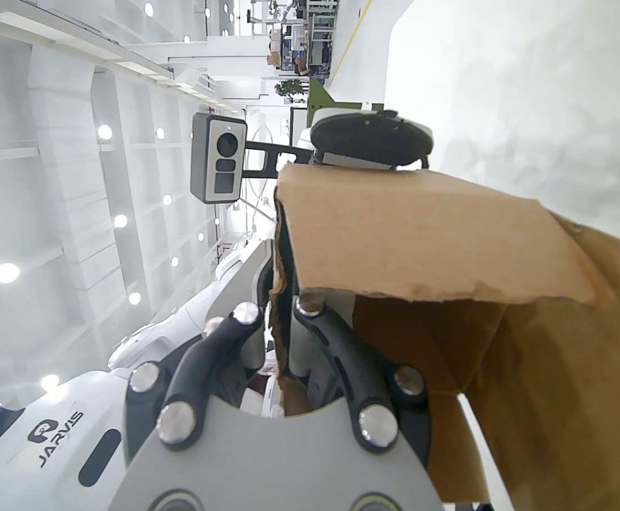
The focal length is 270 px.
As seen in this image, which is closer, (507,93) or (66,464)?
(507,93)

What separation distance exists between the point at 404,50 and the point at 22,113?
15.676ft

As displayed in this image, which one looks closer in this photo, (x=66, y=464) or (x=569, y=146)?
(x=569, y=146)

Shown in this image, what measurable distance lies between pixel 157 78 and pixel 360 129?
17.894 feet

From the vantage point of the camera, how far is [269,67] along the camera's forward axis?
3945 mm

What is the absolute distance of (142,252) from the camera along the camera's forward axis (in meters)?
4.490

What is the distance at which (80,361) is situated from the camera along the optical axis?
372.5 centimetres

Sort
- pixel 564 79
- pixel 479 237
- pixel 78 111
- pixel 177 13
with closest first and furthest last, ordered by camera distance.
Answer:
pixel 479 237 → pixel 564 79 → pixel 78 111 → pixel 177 13

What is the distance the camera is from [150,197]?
15.166ft

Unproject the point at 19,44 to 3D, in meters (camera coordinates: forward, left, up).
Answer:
(2.578, 3.718, 2.673)

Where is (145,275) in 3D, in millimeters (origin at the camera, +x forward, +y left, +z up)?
(4544, 2919, -350)

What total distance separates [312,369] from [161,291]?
5807mm

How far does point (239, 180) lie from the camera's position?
0.201 m

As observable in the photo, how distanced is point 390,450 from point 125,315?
547.1 cm

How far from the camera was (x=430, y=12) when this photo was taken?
0.355m

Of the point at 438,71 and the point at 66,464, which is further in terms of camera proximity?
the point at 438,71

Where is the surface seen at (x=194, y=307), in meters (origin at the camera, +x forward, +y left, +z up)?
(0.545, 0.241, -0.106)

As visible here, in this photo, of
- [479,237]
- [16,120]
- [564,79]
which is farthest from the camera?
[16,120]

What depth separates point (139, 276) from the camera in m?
4.514

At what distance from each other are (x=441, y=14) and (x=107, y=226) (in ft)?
16.536

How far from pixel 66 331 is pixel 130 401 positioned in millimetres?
5189

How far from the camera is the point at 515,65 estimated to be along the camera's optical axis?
0.743 ft

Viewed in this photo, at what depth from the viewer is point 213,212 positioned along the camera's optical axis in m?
6.656
